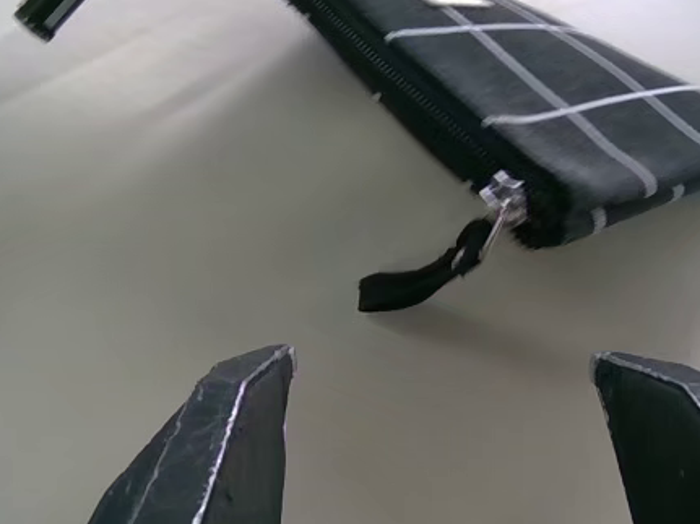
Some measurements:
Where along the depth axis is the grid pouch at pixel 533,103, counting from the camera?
approximately 0.162 m

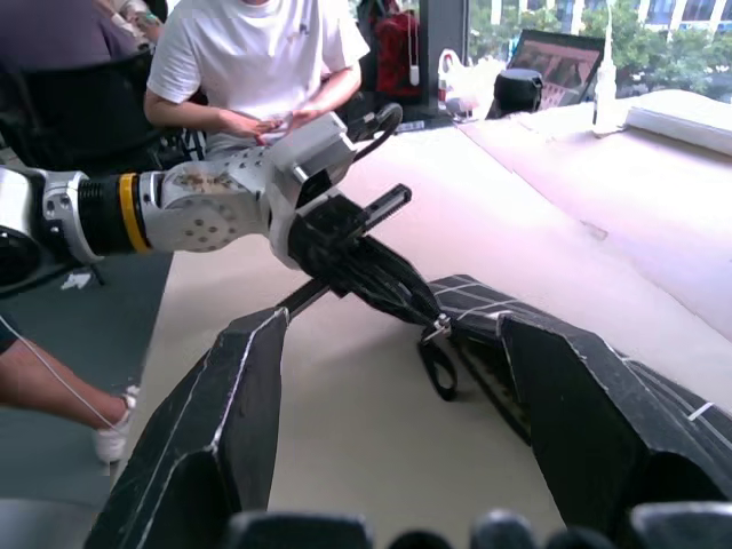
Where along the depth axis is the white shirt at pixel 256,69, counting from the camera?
approximately 0.998 m

